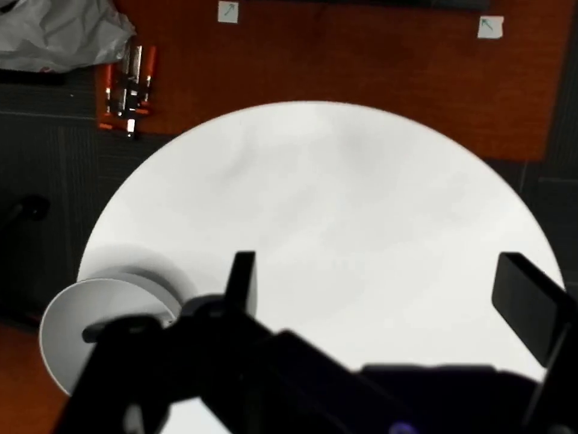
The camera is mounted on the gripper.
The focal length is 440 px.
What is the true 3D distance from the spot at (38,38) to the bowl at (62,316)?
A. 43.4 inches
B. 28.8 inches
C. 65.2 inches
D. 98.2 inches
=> B. 28.8 inches
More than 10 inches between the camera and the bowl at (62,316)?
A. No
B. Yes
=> B. Yes
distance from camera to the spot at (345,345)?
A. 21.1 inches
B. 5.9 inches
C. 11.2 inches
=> A. 21.1 inches
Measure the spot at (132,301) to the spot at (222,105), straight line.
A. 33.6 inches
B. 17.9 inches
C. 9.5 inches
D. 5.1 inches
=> A. 33.6 inches
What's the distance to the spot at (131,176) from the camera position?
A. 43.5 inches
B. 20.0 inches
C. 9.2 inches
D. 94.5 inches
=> B. 20.0 inches
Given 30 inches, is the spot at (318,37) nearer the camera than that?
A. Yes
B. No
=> B. No
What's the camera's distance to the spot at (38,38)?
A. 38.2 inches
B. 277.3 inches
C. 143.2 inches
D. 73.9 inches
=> A. 38.2 inches
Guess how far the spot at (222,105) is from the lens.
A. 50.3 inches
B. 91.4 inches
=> A. 50.3 inches
